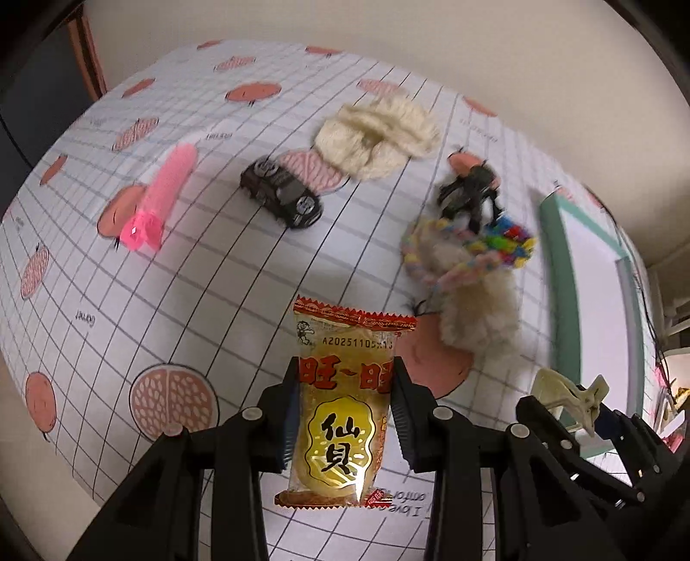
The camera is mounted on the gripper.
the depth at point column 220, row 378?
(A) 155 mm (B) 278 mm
(A) 155 mm
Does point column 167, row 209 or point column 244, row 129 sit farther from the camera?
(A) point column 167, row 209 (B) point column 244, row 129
(B) point column 244, row 129
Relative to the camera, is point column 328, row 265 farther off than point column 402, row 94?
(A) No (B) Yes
(A) No
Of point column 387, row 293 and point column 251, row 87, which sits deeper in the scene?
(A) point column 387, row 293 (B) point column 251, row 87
(B) point column 251, row 87
